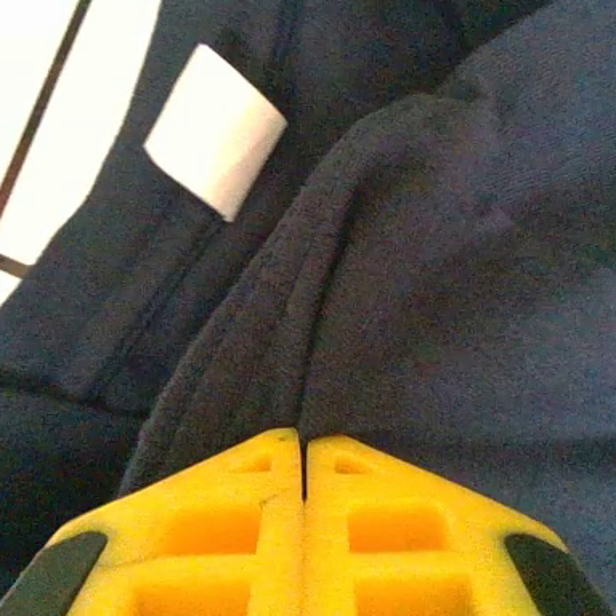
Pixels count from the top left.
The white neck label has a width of 2 cm.
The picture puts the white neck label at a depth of 13 cm.
